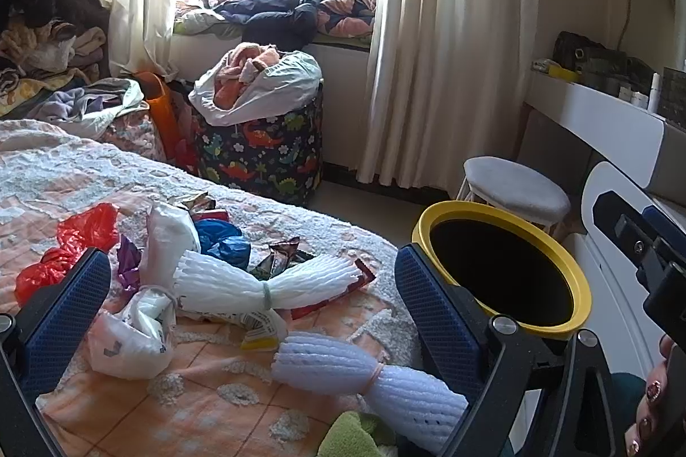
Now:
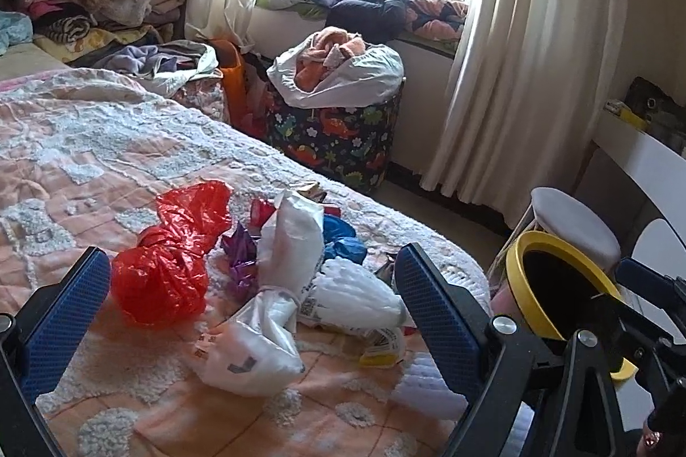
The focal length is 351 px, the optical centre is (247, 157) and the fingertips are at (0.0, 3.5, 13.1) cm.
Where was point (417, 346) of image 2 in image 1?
[301, 327]
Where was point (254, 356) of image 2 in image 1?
[119, 340]
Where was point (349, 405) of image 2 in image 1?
[231, 386]
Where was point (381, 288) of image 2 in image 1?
[238, 275]
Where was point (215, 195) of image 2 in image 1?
[103, 216]
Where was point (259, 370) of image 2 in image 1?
[125, 352]
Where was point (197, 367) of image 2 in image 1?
[89, 358]
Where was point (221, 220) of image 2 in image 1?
[108, 236]
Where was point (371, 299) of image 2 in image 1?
[228, 285]
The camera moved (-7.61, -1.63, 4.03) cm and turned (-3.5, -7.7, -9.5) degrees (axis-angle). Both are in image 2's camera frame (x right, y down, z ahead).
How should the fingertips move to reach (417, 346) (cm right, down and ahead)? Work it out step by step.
Match in image 1: (301, 327)
Lens distortion: too large to triangulate
Depth by eye ≈ 23.6 cm
Right of the camera ≈ 14.2 cm
Down from the camera ≈ 15.8 cm
From the fingertips = (right, down, depth) − fingertips = (14.2, 15.8, 23.6) − (0.0, 3.5, 13.1) = (14.2, 12.3, 10.5) cm
Between the fingers? no
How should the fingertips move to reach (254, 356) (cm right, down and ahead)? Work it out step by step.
Match in image 1: (119, 340)
Lens distortion: too large to triangulate
Depth by eye ≈ 16.9 cm
Right of the camera ≈ 0.3 cm
Down from the camera ≈ 10.8 cm
From the fingertips = (right, down, depth) − fingertips = (0.3, 10.8, 16.9) − (0.0, 3.5, 13.1) = (0.3, 7.3, 3.8) cm
Between the fingers? no
